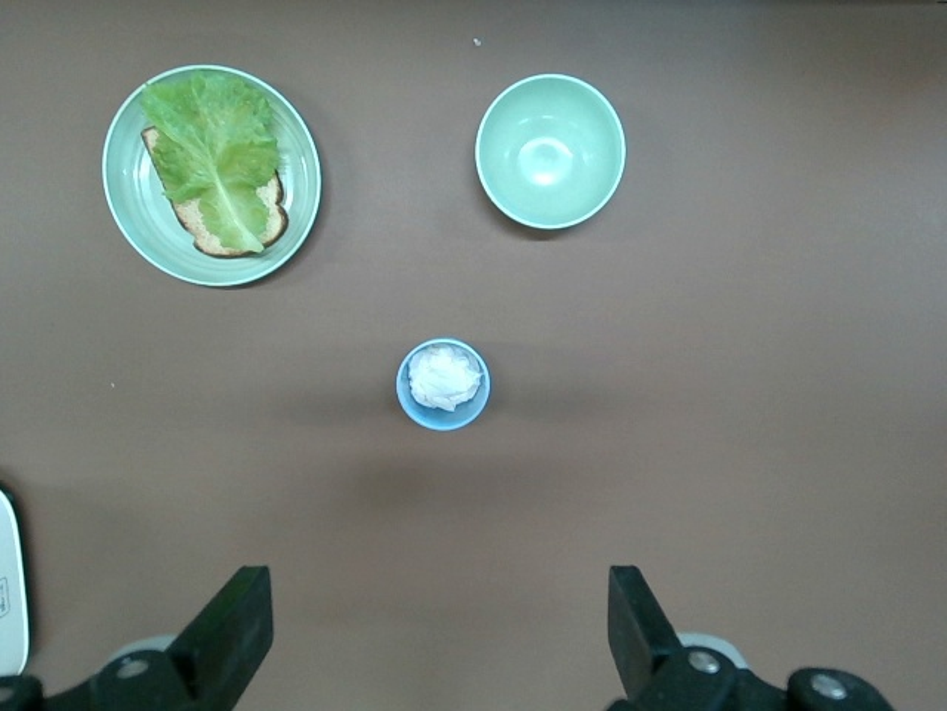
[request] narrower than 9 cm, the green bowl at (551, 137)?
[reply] no
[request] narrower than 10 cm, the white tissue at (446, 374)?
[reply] yes
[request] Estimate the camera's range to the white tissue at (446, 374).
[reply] approximately 52.2 cm
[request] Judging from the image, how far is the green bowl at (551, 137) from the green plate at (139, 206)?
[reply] approximately 39.8 cm
